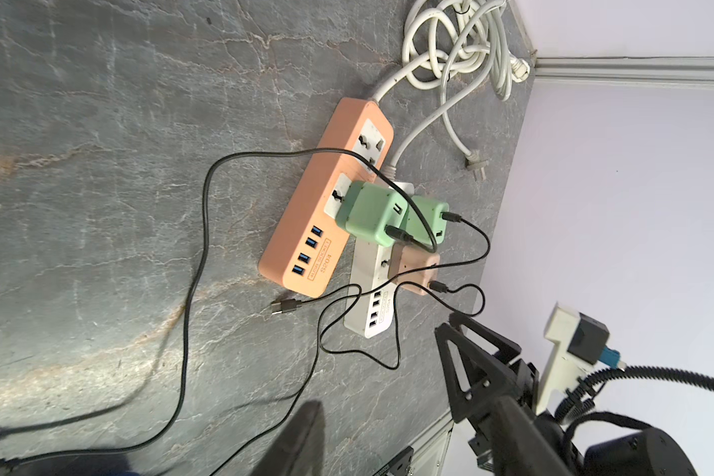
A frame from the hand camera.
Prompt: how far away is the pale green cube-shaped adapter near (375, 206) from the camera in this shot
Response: 0.267 meters

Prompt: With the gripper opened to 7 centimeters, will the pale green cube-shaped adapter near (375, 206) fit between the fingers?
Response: yes

